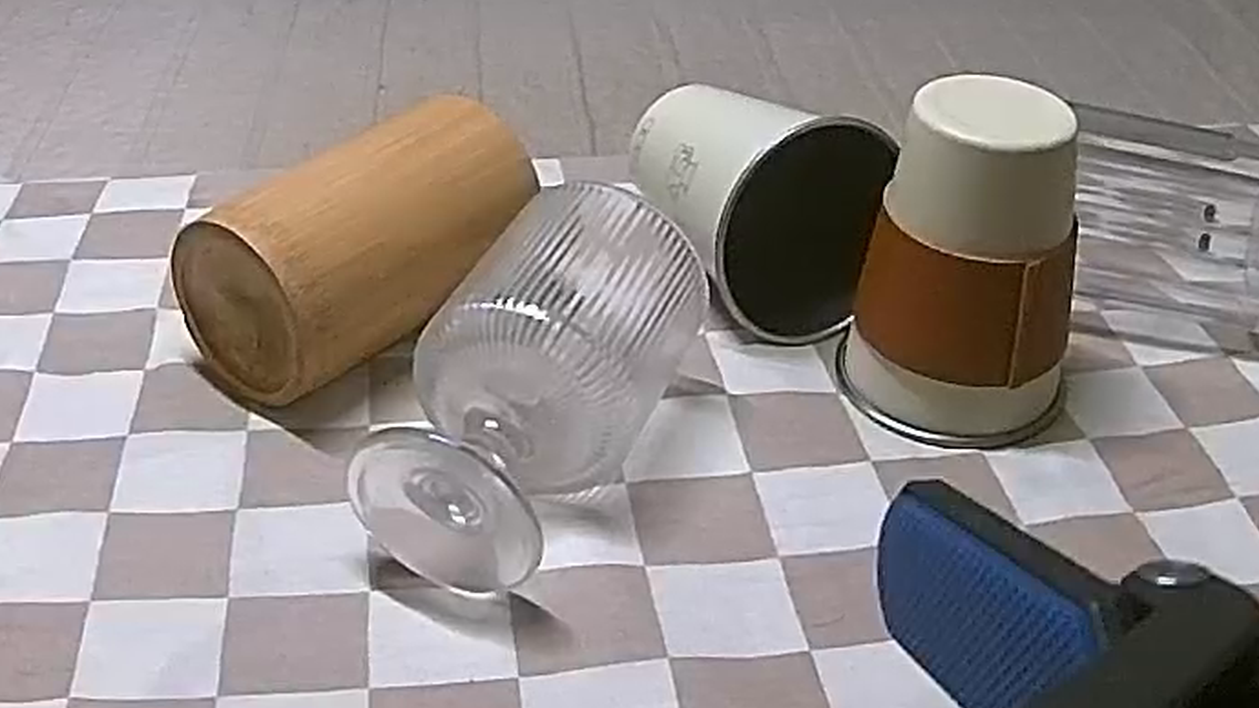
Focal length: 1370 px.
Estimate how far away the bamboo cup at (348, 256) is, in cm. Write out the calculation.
Actual span ≈ 13.5 cm
Edge pixels: (194, 333), (534, 164)
Span in pixels = √((534 - 194)² + (333 - 164)²) = 380 px
Distance from the camera = focal length × actual span / span in pixels = 1370 × 13.5 / 380 = 48.7 cm
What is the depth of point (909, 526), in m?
0.14
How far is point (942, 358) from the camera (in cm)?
42.0
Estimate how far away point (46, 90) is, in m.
0.86
